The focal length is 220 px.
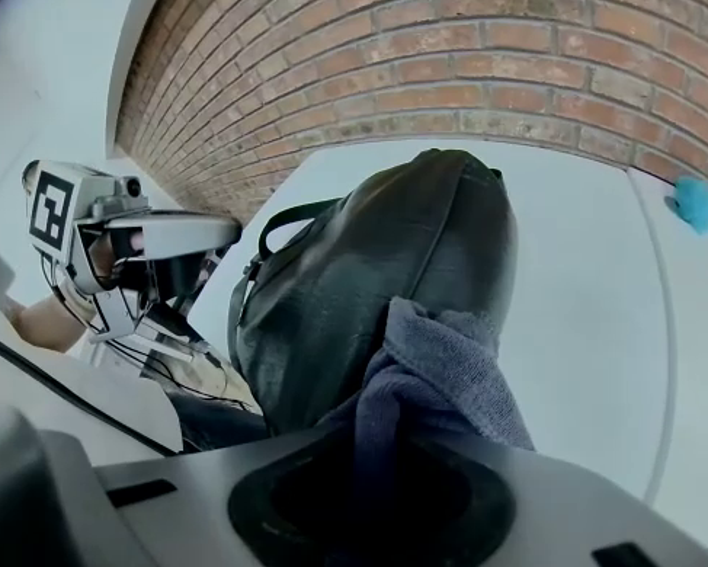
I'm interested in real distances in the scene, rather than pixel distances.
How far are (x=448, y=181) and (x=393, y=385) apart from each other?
14.9 centimetres

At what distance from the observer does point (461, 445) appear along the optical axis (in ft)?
0.214

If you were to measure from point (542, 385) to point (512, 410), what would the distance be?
0.410ft

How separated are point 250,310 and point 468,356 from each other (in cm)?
21.6

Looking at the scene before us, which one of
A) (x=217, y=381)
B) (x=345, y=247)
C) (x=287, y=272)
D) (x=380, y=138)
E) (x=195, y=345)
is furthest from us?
(x=195, y=345)

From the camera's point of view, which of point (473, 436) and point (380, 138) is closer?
point (473, 436)

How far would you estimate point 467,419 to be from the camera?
0.083 metres

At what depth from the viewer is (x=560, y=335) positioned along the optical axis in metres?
0.167

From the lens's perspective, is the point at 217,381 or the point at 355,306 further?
the point at 217,381

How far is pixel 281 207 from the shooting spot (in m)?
0.515

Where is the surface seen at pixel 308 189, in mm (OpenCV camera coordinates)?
(-108, -224, 510)

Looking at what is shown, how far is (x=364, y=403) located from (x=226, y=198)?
4.859ft

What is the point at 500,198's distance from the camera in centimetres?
16.0

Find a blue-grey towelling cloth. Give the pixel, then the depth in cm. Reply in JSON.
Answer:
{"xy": [435, 374], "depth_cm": 9.3}

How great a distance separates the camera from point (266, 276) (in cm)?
28.2

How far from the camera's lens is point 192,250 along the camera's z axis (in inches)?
6.08

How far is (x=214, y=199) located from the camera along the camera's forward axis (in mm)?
1308

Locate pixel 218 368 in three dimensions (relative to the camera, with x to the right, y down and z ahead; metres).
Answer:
(-0.968, 0.573, 1.360)
